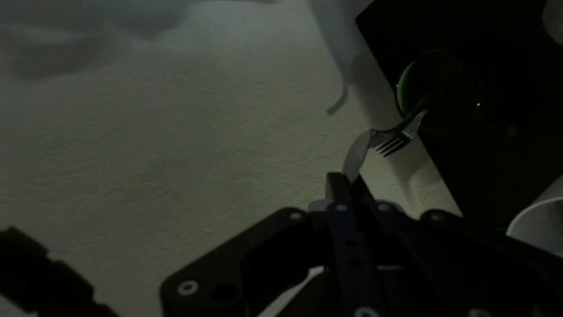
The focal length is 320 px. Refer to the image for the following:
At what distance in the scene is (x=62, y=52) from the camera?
252mm

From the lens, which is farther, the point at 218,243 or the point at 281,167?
the point at 281,167

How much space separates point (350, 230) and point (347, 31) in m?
0.424

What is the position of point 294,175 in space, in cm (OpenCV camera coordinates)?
(1.1, 1.5, 32.3)

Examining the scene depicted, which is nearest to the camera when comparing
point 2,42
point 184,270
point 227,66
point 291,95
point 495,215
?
point 184,270

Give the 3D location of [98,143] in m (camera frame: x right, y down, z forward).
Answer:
(-0.140, -0.012, 0.243)

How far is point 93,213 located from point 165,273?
6.6cm

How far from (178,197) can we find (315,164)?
146mm

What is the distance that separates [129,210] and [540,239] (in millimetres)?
405

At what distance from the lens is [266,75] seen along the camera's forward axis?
1.146 ft

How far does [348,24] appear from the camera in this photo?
0.475 metres

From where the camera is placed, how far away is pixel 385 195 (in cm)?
38.4

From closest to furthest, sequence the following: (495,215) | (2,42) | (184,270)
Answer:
(184,270) → (2,42) → (495,215)

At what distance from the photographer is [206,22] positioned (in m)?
0.333

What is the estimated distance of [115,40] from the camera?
0.277 m

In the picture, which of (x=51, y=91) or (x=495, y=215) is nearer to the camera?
(x=51, y=91)

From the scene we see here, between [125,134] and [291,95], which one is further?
[291,95]

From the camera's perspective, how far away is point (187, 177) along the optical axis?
0.266 meters

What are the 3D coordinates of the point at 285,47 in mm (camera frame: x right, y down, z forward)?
(2, -133, 381)

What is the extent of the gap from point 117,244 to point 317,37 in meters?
0.335

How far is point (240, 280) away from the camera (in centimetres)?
9.0

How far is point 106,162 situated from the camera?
0.793ft

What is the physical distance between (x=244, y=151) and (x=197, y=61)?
9.9 cm
